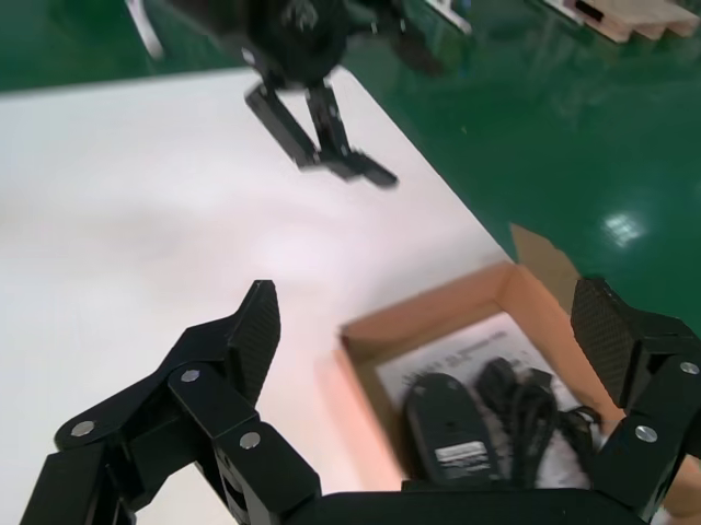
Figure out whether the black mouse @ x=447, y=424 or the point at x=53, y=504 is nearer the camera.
point at x=53, y=504
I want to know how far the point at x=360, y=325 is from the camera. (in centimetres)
38.4
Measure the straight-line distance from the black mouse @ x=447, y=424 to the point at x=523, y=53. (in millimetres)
2831
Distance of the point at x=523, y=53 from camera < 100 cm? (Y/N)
N.
